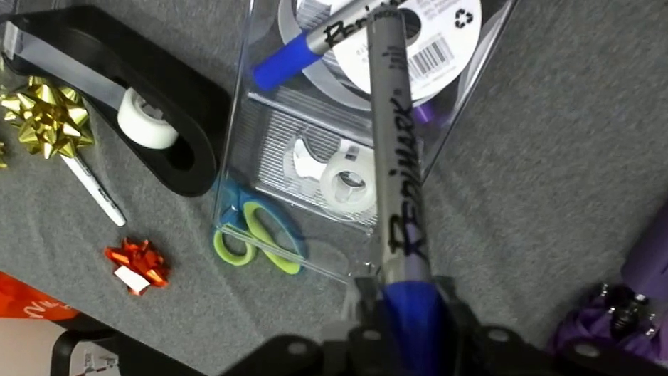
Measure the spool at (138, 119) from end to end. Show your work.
Physical span ~ 4.3 cm
Edge pixels: (120, 105), (171, 145)
Span in pixels = sqrt((171 - 120)**2 + (145 - 105)**2) = 65 px
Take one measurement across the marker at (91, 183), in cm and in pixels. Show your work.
Physical span ~ 7.7 cm
Edge pixels: (70, 157), (124, 224)
Span in pixels = sqrt((124 - 70)**2 + (224 - 157)**2) = 86 px
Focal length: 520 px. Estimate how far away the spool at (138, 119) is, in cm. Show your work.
Depth = focal length * physical span / span in pixels = 520 * 4.3 / 65 = 34.4 cm
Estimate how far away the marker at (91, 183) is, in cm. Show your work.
Depth = focal length * physical span / span in pixels = 520 * 7.7 / 86 = 46.6 cm
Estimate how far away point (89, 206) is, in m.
0.52
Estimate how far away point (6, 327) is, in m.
2.04
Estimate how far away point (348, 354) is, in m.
0.12
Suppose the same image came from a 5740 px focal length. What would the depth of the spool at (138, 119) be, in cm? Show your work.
Depth = focal length * physical span / span in pixels = 5740 * 4.3 / 65 = 379.7 cm
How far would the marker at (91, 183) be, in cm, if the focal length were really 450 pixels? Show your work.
Depth = focal length * physical span / span in pixels = 450 * 7.7 / 86 = 40.3 cm
